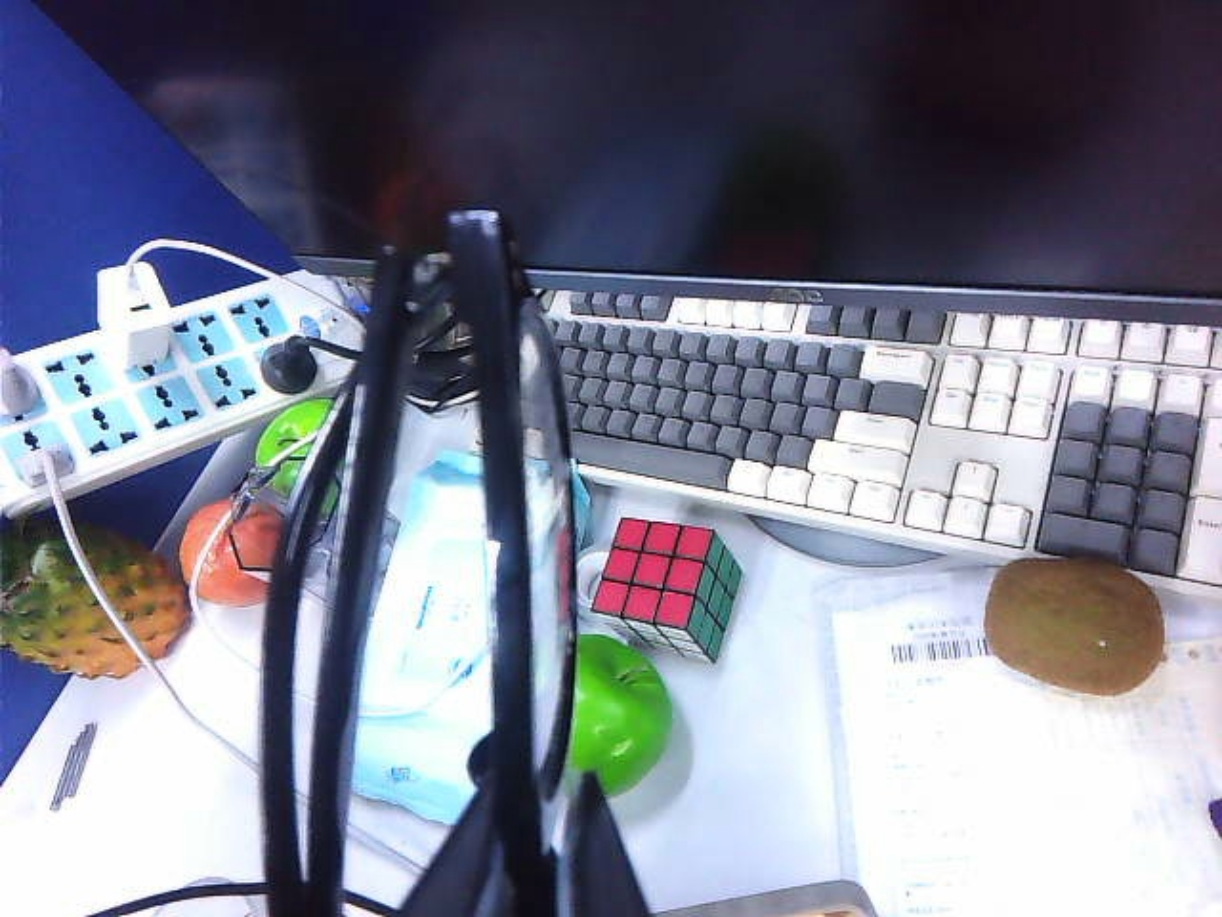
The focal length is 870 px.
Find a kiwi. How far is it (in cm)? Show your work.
Position in the image: (1074, 627)
Edge pixels: (1066, 688), (1086, 554)
Apparent size = sqrt((1086 - 1066)^2 + (688 - 554)^2) = 135 px
True size ≈ 5.9 cm
Distance = focal length * true size / apparent size = 870 * 5.9 / 135 = 38.0 cm
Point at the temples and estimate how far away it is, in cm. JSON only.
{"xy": [254, 482], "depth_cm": 57.5}
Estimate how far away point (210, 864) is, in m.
0.551
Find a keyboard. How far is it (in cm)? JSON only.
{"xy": [860, 421], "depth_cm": 47.4}
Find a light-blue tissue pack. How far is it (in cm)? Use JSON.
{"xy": [432, 631], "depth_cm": 51.9}
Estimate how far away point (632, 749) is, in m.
0.421
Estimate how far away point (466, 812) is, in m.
0.088
